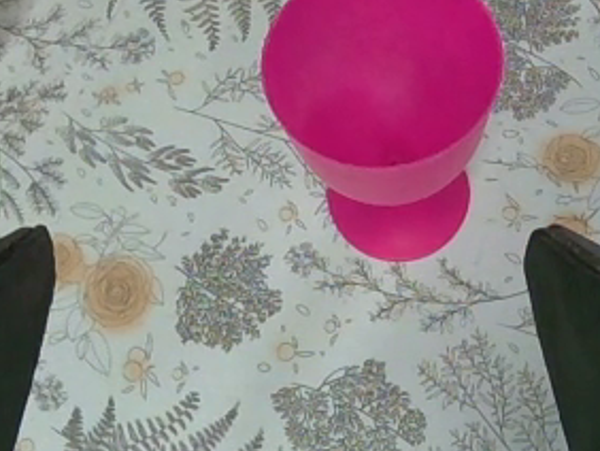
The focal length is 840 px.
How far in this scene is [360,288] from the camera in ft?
1.43

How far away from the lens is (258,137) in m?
0.47

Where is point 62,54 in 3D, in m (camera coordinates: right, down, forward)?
(-0.145, -0.105, 0.500)

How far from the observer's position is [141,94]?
484mm

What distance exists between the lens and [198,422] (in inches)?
16.99

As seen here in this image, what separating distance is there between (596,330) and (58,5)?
46.1 cm

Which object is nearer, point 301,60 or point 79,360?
point 301,60

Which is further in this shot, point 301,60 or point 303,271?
point 303,271

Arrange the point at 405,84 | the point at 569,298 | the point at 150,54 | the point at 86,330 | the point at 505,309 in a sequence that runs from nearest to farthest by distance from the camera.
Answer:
the point at 569,298 → the point at 405,84 → the point at 505,309 → the point at 86,330 → the point at 150,54

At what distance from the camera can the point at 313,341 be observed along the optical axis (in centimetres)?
43.3

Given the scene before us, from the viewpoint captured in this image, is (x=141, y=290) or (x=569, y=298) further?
(x=141, y=290)

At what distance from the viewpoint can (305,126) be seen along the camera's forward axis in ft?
1.11

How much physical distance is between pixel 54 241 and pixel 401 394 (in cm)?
20.6

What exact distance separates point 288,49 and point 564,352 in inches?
7.92

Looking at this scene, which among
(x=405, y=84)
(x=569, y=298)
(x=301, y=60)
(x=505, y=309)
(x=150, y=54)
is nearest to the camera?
(x=569, y=298)

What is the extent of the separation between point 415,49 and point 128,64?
0.21 meters

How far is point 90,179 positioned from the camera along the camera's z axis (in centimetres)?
47.5

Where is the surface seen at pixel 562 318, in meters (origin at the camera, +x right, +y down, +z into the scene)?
(0.042, 0.014, 0.134)

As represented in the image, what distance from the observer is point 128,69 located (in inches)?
19.31

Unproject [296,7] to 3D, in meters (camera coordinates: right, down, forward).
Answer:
(-0.001, -0.080, 0.301)

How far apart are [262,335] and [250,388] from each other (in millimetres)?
27

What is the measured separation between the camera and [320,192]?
1.485ft

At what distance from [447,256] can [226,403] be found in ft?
0.44
